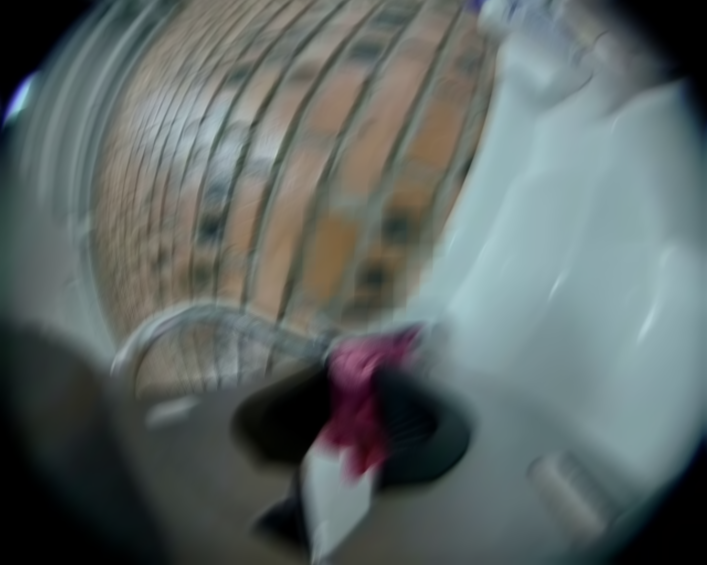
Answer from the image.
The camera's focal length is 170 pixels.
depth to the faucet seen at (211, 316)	13.3 cm
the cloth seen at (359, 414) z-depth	9.5 cm
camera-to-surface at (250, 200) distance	17.9 cm
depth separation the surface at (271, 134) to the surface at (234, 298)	7.6 cm
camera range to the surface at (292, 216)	18.2 cm
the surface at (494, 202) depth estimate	12.8 cm
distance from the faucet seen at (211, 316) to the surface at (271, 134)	21.8 cm
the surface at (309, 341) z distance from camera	15.0 cm
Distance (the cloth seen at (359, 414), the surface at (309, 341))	7.9 cm
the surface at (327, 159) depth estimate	15.8 cm
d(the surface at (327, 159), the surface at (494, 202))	17.9 cm
